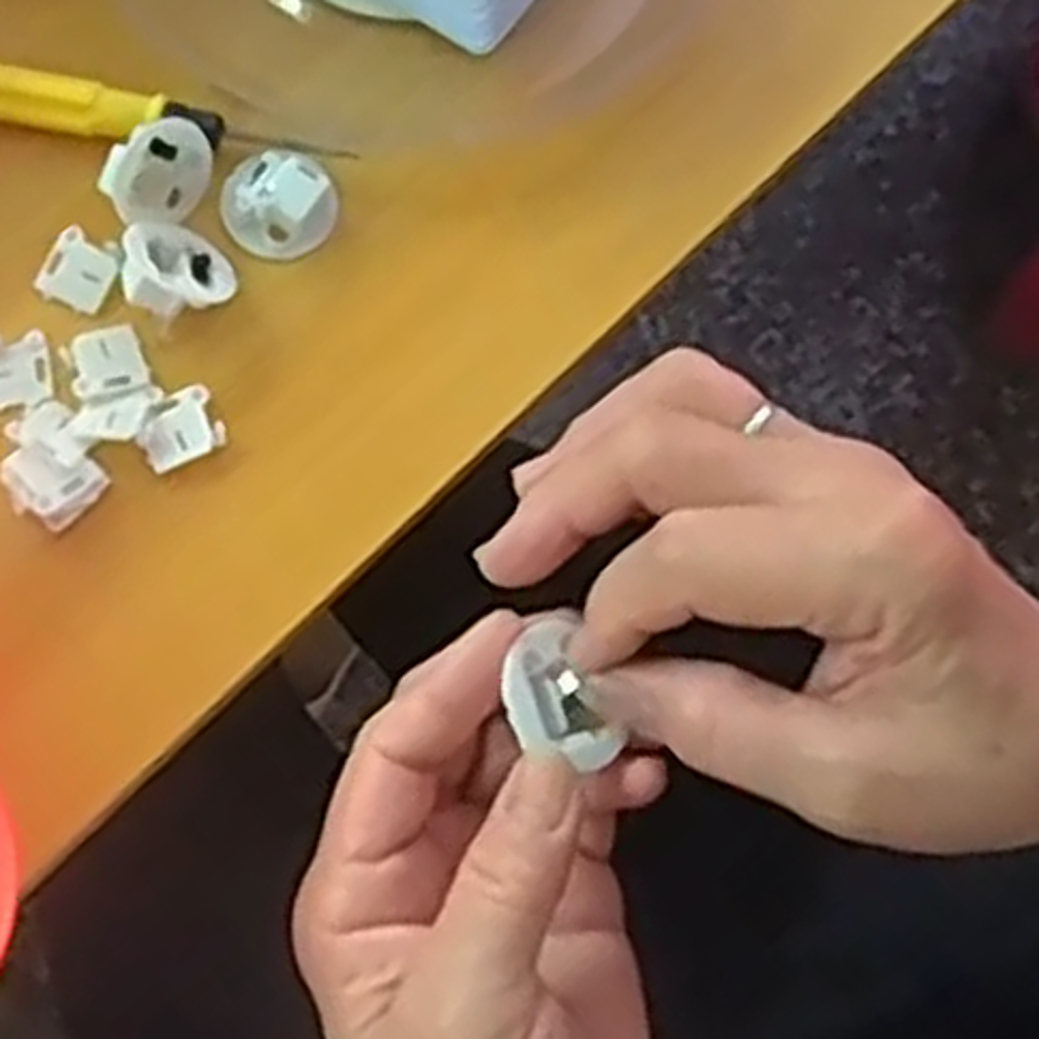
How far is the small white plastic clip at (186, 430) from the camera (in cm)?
40.3
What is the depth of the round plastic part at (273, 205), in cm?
42.5
